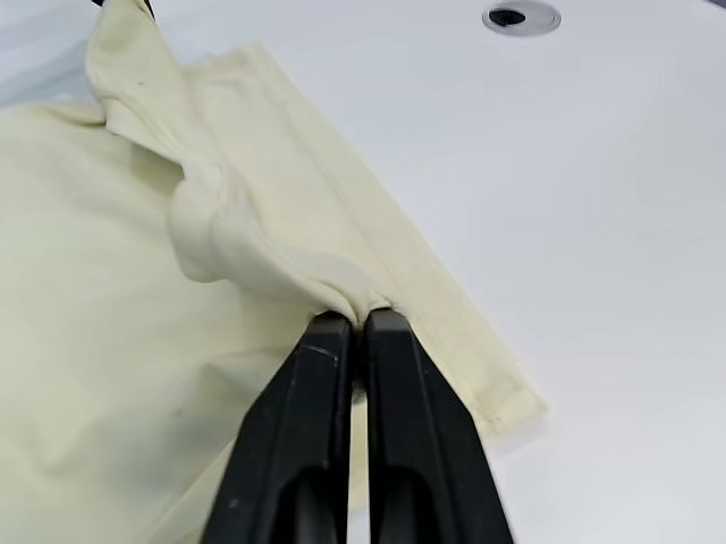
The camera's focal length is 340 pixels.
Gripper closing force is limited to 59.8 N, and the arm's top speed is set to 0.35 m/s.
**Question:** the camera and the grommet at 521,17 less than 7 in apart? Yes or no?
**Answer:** No

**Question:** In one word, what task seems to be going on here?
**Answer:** Folding

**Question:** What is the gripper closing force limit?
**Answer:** The gripper closing force is limited to 59.8 N.

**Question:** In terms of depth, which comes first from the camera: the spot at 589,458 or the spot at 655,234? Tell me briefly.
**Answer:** The spot at 589,458 is closest.

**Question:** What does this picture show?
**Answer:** Black gripper jaws are pinching a fold of pale yellow fabric that lies on a white surface.

